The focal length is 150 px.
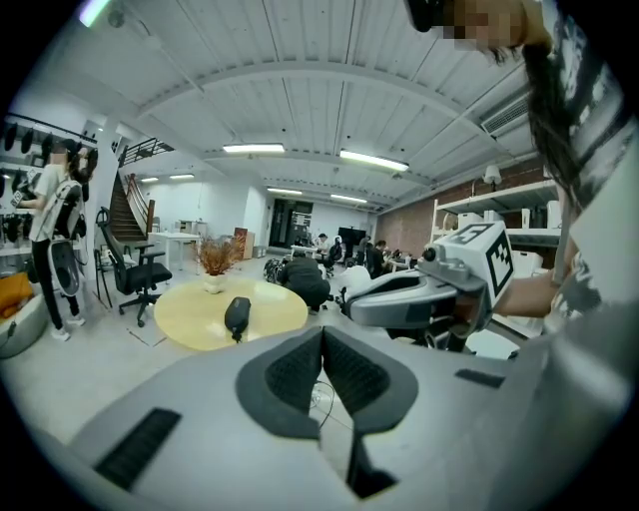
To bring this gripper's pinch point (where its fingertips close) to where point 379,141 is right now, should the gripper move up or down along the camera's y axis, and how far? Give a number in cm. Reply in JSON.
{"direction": "up", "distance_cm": 198.2}

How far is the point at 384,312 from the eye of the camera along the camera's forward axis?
0.123 m

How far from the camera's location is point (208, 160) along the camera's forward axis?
9.449 ft

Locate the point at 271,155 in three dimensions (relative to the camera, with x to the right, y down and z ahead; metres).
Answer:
(-1.084, -2.153, 2.893)

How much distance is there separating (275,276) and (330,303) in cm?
106.1

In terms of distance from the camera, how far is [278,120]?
1.961 m

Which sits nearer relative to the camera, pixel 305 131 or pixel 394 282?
pixel 394 282

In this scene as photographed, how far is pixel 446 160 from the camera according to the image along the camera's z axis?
6.629 feet

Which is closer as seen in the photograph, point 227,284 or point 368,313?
point 368,313

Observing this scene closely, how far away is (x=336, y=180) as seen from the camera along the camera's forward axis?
4.263m

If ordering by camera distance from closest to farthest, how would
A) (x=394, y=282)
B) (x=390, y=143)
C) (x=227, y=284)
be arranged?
(x=394, y=282) → (x=227, y=284) → (x=390, y=143)

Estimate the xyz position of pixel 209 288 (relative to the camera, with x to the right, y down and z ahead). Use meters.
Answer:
(-0.462, 0.152, 0.534)

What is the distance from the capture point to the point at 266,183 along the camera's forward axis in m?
4.583

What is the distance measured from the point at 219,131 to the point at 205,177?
2.423 m

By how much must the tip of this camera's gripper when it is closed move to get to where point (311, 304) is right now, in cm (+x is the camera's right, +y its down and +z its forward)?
(-12.8, 62.5, 177.0)

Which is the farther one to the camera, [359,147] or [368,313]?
[359,147]

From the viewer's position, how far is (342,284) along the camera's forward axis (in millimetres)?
1988

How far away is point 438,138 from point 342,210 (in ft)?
12.019

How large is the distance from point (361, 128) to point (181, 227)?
5364mm

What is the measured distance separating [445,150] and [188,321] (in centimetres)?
347.5

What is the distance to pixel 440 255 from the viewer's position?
0.149 metres

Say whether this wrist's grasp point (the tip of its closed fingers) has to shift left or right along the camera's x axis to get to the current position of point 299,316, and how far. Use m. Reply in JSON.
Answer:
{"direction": "left", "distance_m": 0.087}

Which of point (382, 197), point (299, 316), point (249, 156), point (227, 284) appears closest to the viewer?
point (299, 316)

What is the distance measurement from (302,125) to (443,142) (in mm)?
2321

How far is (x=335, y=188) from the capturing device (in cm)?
477.1

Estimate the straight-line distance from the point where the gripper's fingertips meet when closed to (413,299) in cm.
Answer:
7.5

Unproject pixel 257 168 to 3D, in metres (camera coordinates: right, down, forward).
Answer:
(-1.840, -2.466, 3.862)
